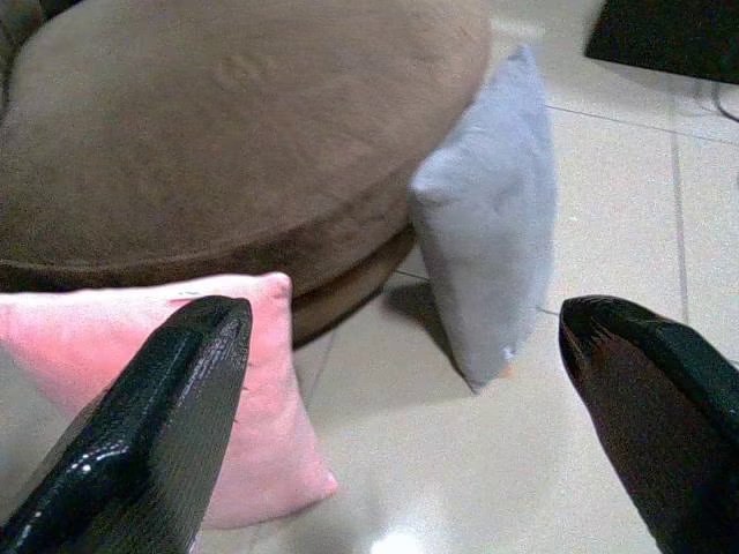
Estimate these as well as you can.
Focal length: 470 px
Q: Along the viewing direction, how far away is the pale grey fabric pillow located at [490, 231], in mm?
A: From the lens, the pale grey fabric pillow located at [490, 231] is about 496 millimeters away.
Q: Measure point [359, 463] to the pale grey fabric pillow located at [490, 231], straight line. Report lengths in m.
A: Straight-line distance, point [359, 463] to the pale grey fabric pillow located at [490, 231]: 0.384 meters.
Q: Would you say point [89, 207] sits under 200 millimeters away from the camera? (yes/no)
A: No
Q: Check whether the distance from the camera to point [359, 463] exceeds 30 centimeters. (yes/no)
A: Yes
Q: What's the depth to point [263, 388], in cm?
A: Seen from the camera, point [263, 388] lies at a depth of 44.6 centimeters.
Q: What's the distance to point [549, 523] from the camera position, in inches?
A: Seen from the camera, point [549, 523] lies at a depth of 24.3 inches.
